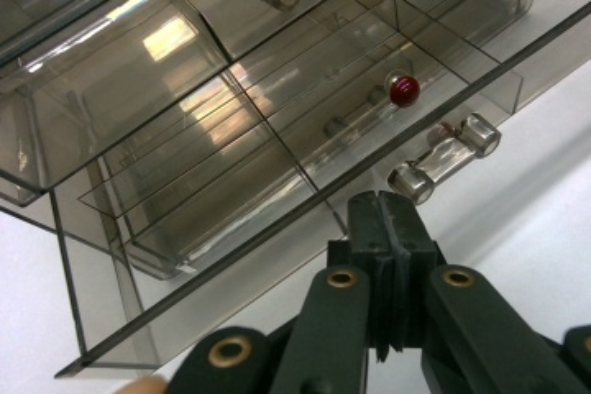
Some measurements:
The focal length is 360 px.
Find the depth of the small red bead.
Answer: 0.176 meters, roughly.
From this photo, how wide is the small red bead?
Answer: About 0.015 meters across.
